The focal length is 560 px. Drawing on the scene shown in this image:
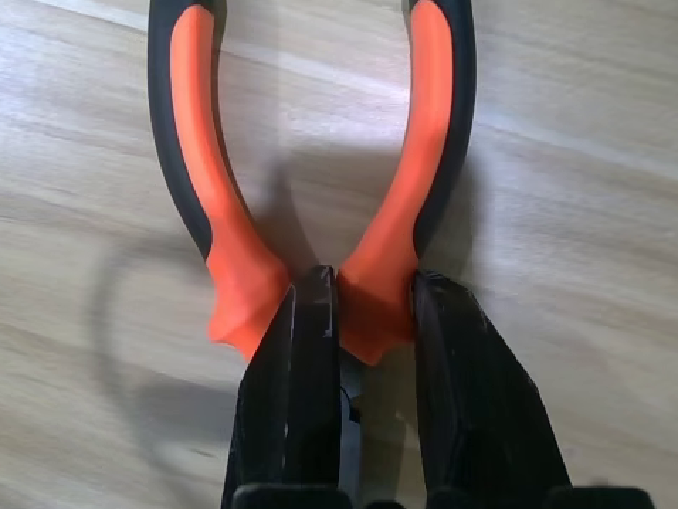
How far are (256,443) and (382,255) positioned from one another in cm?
5.0

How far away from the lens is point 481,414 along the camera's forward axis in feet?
0.261

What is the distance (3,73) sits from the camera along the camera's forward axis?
0.140m

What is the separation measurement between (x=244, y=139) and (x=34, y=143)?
54 mm

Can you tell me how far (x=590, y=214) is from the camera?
0.422 feet

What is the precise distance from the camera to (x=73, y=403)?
13.9cm

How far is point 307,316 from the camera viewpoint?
100mm

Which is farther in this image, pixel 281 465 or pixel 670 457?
pixel 670 457

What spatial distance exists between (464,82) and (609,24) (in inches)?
1.64

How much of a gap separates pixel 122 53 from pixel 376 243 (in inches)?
3.13

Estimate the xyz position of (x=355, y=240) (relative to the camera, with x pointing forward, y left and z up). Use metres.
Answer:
(0.133, -0.004, 0.003)

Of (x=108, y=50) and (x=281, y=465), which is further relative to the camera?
(x=108, y=50)

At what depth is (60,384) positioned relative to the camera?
0.139 meters

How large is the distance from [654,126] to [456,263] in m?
0.054

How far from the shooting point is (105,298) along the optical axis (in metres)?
0.138

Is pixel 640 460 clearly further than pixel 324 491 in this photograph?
Yes

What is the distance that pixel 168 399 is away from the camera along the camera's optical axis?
0.137 metres

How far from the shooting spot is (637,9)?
4.99 inches

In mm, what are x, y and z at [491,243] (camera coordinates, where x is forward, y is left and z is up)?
(131, -35, 3)

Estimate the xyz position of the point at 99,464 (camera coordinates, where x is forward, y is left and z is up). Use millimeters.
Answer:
(139, 60, -53)

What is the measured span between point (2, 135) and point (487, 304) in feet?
0.416
